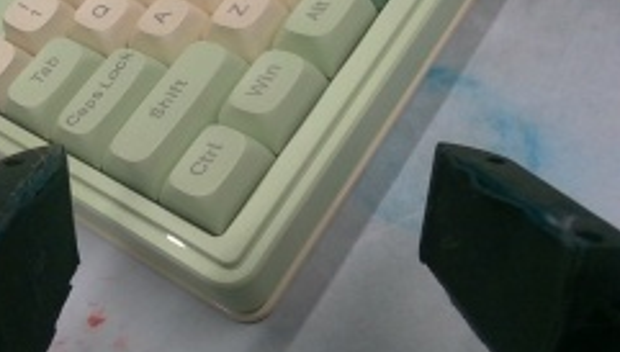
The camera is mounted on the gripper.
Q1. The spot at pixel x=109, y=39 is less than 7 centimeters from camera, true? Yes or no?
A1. No

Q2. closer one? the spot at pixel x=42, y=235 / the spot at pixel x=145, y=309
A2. The spot at pixel x=42, y=235

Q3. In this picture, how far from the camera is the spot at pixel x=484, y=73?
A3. 15.6 centimeters

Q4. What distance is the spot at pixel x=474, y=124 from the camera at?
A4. 14.9 centimeters

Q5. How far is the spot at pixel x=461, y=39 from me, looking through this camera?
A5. 16.3 centimeters

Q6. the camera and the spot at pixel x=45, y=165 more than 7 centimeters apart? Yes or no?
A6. Yes

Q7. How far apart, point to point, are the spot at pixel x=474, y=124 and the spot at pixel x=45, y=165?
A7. 10.4 centimeters

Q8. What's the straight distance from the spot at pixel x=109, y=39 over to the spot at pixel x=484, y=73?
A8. 10.0 centimeters

